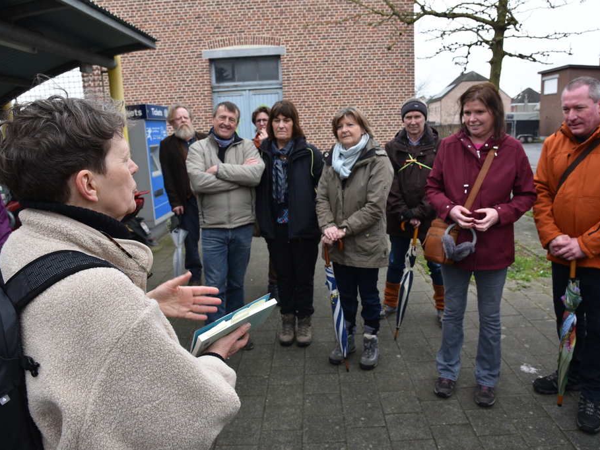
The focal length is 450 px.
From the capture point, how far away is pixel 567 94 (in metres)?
2.90

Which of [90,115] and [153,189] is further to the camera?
[153,189]

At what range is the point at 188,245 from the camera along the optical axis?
562 centimetres

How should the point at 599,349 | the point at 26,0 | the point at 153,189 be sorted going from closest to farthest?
the point at 599,349 → the point at 26,0 → the point at 153,189

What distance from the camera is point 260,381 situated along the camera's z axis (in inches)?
141

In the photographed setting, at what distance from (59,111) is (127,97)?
460 inches

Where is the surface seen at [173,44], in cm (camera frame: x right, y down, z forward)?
(-318, -454, 1153)

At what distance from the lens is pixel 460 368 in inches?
139

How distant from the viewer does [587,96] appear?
2805mm

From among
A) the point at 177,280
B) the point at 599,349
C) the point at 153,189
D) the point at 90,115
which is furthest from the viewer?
the point at 153,189

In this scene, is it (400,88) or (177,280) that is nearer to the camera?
(177,280)

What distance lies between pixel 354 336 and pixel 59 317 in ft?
10.7

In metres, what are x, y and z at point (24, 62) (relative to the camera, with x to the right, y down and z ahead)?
(-2.81, -1.67, 4.74)

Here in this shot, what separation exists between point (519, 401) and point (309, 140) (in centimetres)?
949

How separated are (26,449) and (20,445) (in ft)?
0.06

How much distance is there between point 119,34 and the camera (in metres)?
5.01

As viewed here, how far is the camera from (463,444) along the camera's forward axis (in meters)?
2.75

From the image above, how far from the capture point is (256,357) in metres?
3.97

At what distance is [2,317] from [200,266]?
15.4 ft

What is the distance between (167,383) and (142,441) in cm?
15

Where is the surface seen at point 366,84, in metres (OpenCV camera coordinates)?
(1.68, -3.53, 11.37)

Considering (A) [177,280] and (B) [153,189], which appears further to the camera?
(B) [153,189]

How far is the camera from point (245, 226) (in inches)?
161
